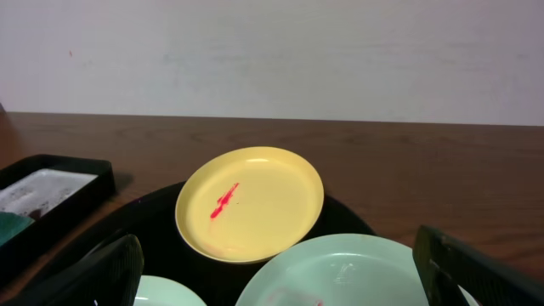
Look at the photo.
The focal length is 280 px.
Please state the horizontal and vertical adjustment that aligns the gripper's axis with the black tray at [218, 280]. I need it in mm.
51 mm to the left, 153 mm down
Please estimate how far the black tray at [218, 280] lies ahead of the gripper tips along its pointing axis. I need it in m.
0.119 m
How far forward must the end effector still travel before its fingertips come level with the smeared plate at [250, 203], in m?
0.216 m
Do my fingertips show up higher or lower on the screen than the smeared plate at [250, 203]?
lower
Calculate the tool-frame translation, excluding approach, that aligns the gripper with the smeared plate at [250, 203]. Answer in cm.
2.6 cm to the left, 13.1 cm down
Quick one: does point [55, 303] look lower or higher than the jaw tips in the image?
lower
